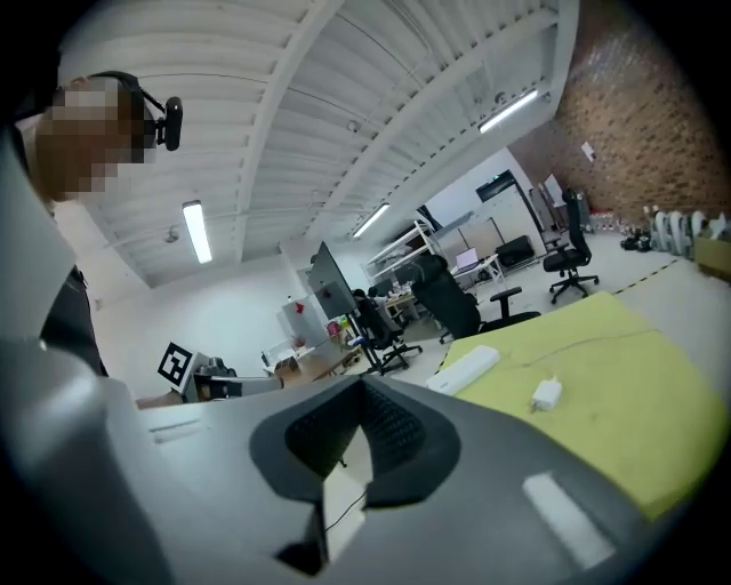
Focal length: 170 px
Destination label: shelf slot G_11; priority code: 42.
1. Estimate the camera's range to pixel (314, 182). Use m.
Around 2.27m.
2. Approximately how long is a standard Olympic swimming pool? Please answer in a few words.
About 50 metres.
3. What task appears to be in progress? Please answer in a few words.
Handling items on a table with a gripper.
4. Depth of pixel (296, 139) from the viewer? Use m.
1.46m from the camera.
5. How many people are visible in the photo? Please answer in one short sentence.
There is one person visible.
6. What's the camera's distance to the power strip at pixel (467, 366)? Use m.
0.42m or so.
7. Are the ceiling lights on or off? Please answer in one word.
On.
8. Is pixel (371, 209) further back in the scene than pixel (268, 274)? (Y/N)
Y.
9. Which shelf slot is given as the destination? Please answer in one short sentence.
The destination is shelf slot G_11.
